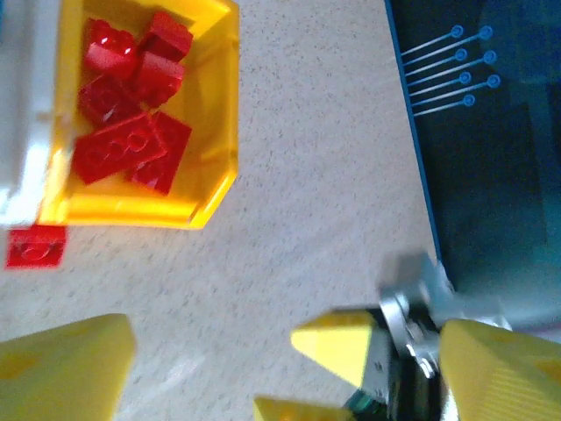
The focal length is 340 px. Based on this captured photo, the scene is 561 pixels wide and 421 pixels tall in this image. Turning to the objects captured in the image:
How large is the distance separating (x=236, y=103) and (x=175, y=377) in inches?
9.49

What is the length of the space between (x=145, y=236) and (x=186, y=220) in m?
0.04

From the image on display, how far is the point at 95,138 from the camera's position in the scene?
0.770ft

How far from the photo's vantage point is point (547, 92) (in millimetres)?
484

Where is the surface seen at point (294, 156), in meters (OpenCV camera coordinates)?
(0.017, -0.064, 0.413)

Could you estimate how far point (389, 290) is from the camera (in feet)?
0.53

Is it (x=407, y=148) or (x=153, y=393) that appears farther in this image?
(x=407, y=148)

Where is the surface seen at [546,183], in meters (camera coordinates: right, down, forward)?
(0.408, -0.040, 0.517)

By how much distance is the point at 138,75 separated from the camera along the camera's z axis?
0.841ft

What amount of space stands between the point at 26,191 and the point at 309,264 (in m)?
0.30

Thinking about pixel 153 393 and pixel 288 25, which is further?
pixel 288 25

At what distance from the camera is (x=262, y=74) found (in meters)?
0.39

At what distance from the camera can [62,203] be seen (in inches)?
8.46

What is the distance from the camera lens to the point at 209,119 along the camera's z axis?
0.911ft

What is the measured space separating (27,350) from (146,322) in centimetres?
23.4

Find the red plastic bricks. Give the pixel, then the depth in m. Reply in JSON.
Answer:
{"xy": [118, 149], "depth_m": 0.242}

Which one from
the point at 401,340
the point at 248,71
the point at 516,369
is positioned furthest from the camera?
the point at 248,71

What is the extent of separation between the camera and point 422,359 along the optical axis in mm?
162
